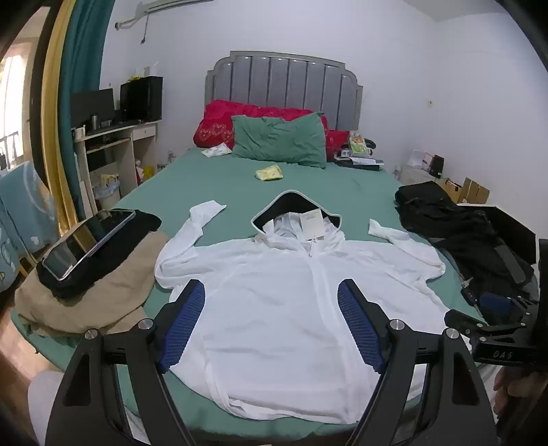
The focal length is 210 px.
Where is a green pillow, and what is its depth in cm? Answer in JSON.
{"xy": [279, 138], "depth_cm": 124.1}
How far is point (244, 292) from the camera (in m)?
0.374
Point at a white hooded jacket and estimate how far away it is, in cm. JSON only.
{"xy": [274, 308], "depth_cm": 34.6}
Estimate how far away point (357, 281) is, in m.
0.417
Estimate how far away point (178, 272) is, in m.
0.386
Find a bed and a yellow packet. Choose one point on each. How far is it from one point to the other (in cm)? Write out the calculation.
Bed: pixel (219, 175), depth ≈ 97.8 cm
Yellow packet: pixel (269, 172), depth ≈ 95.8 cm
Offset in the image plane ≈ 24.1 cm
Depth offset = 97.8 − 95.8 = 2.0 cm
Distance = √(offset in the image plane² + depth offset²) = √(24.1² + 2.0²) = 24.2 cm
